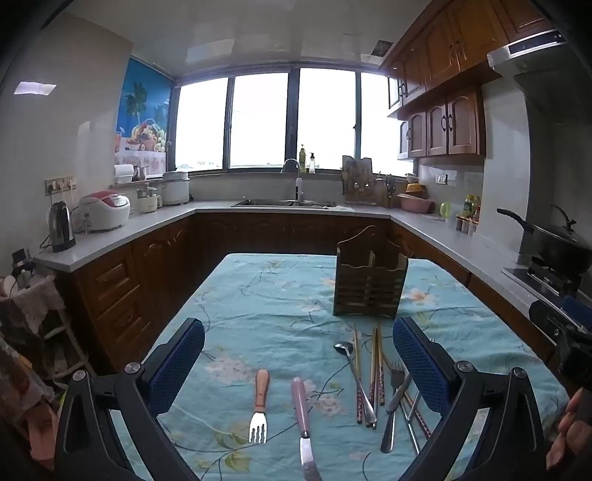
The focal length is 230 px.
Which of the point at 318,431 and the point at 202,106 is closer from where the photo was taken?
the point at 318,431

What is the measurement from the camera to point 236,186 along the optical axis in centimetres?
227.0

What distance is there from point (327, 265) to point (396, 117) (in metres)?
2.069

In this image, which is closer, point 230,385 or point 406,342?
point 406,342

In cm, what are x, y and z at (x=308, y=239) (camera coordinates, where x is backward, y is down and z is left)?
(-168.5, -10.1, -10.3)

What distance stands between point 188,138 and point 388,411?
282.5 cm

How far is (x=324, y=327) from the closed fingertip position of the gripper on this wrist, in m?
0.319

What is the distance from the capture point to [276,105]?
211.6 cm

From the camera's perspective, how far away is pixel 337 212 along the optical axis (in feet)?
5.289

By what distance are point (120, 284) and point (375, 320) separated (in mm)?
1129

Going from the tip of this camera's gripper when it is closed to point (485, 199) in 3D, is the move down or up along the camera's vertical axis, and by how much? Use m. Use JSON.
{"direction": "up", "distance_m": 0.338}

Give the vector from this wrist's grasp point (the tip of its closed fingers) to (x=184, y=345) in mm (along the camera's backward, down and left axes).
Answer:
(48, 3, 45)

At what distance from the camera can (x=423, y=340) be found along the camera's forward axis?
80 mm

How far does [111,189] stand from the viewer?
1.316 m

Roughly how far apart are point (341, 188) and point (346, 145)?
1.720ft

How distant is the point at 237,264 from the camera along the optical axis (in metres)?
0.720

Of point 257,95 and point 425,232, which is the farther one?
point 257,95

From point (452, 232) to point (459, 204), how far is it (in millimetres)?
585

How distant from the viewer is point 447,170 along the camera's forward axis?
1579mm

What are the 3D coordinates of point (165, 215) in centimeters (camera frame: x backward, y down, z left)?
(-142.4, -27.0, 89.6)

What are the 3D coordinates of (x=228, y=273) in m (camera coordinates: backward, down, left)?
(-0.652, 0.058, 0.189)

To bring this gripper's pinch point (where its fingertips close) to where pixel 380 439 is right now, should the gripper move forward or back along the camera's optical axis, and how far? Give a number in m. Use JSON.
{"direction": "forward", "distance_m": 0.064}

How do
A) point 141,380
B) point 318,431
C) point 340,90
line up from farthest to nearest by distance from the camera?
point 340,90 > point 318,431 > point 141,380

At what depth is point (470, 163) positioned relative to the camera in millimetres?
1161

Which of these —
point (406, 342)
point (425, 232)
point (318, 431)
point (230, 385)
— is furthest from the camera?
point (425, 232)

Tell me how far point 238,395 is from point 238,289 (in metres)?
0.324

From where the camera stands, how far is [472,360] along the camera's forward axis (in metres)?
0.281
